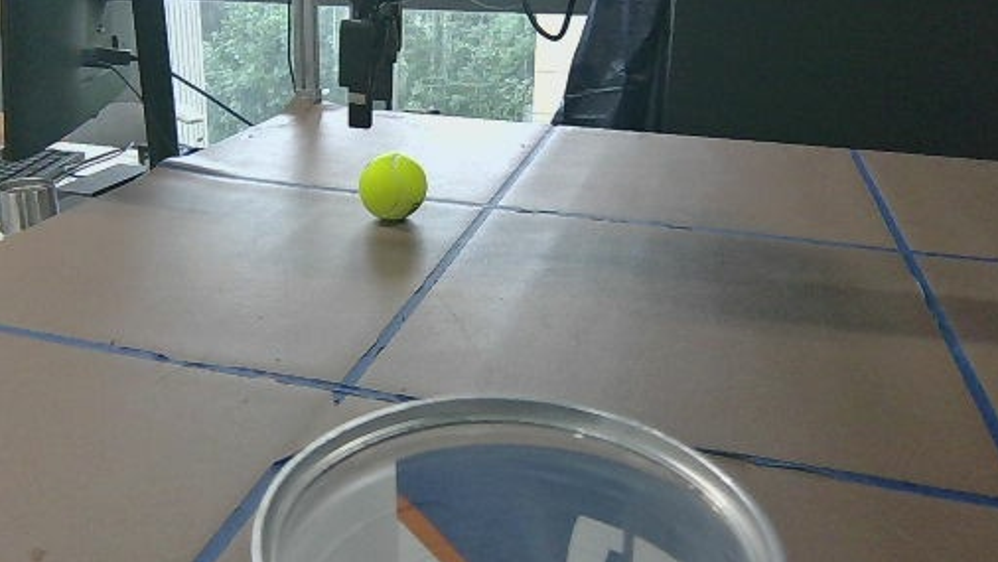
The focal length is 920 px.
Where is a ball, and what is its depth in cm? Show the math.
Position in the image: (393, 178)
Edge pixels: (368, 210), (417, 161)
Size in pixels = √((417 − 368)² + (210 − 161)²) = 69 px
Real size ≈ 6.8 cm
Distance = focal length × real size / size in pixels = 920 × 6.8 / 69 = 90.7 cm
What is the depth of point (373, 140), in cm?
122.9
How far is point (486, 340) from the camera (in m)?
0.668
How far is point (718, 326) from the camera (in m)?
0.694
